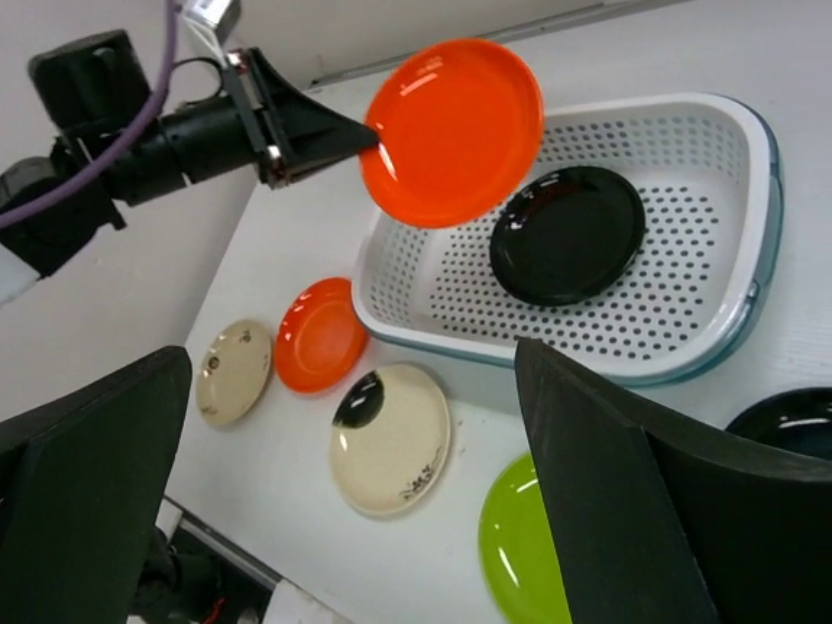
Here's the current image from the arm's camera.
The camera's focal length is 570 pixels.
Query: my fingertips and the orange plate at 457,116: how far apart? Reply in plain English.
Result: Measured from the fingertips, the orange plate at 457,116 is 13.6 inches away.
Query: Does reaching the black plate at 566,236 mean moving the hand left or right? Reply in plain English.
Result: For alignment with the black plate at 566,236, the direction of travel is right.
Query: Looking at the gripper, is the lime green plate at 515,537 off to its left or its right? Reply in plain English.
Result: Relative to my fingers, the lime green plate at 515,537 is on my right.
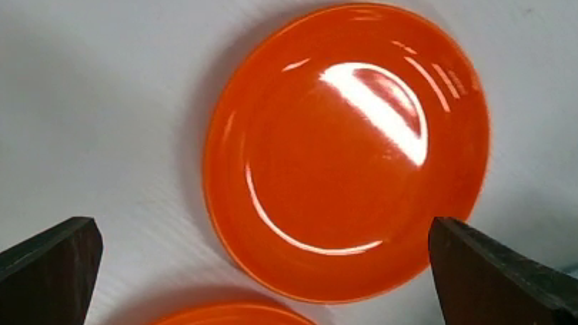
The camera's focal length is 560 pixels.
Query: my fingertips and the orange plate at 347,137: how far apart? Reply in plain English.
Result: Measured from the fingertips, the orange plate at 347,137 is 5.4 inches away.
